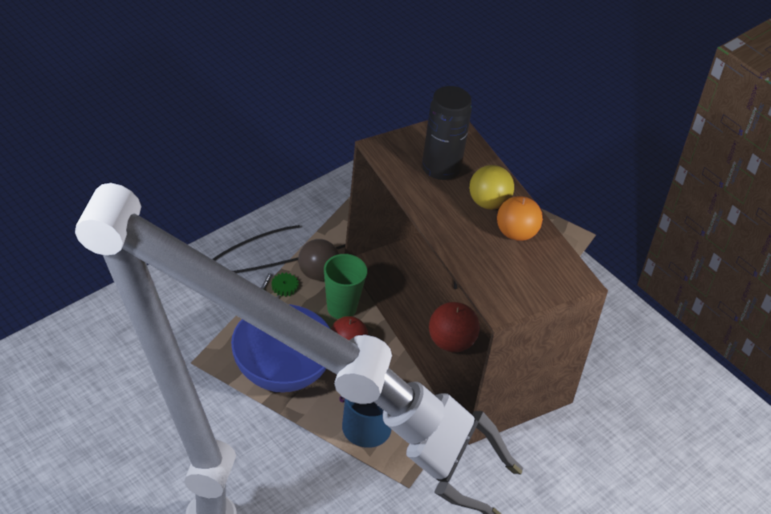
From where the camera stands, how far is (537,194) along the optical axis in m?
3.757

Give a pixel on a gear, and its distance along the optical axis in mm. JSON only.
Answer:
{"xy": [284, 284], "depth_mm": 2240}

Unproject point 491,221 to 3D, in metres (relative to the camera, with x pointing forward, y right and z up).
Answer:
(2.016, 0.159, 0.054)

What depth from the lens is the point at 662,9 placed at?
440.9cm

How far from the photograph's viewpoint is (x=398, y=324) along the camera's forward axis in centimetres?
221.1

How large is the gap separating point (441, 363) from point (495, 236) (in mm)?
273

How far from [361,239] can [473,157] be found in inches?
11.07

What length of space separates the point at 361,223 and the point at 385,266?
0.306 ft

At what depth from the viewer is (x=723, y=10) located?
4436mm

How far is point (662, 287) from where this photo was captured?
3.475 m

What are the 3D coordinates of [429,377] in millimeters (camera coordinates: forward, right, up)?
(2141, 70, -193)

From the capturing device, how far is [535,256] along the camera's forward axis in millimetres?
1974

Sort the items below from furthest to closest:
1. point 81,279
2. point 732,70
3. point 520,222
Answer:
point 81,279 > point 732,70 > point 520,222

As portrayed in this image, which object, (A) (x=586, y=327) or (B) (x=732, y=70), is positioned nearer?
(A) (x=586, y=327)

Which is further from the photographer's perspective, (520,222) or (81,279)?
(81,279)

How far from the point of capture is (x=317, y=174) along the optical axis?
3.735 m

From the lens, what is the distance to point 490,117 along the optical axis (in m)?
3.964

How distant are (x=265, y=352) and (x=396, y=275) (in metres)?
0.279
